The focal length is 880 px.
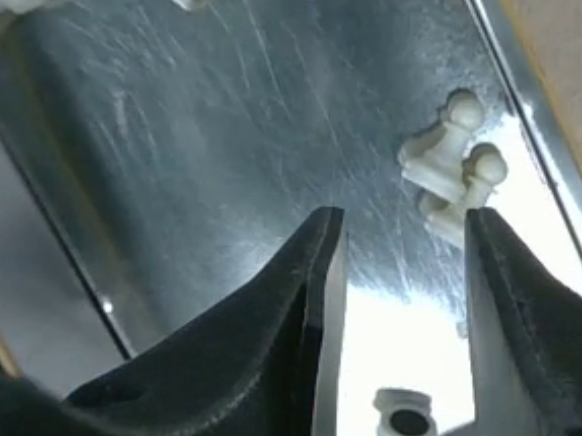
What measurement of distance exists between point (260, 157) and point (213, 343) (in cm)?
12.9

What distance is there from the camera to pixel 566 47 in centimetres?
20.6

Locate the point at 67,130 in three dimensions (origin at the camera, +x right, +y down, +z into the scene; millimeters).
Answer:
(-52, -21, 218)

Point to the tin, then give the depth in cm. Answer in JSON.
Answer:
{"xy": [248, 122], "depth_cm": 21.6}

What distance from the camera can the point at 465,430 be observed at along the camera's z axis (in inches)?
9.21

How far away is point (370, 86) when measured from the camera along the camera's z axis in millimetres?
211

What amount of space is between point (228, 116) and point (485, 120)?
0.062m

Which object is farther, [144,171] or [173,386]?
[144,171]

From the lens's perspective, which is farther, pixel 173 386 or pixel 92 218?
pixel 92 218

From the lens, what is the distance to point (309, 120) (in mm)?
215

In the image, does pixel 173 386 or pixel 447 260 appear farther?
pixel 447 260

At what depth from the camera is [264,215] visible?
0.730ft

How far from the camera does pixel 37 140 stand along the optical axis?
8.62 inches

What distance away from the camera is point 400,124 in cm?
21.3

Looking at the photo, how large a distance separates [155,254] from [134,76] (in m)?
0.045

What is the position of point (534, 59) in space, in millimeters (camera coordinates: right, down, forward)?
(58, -38, 204)

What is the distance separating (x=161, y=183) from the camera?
221 mm

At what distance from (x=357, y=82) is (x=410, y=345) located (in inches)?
2.76
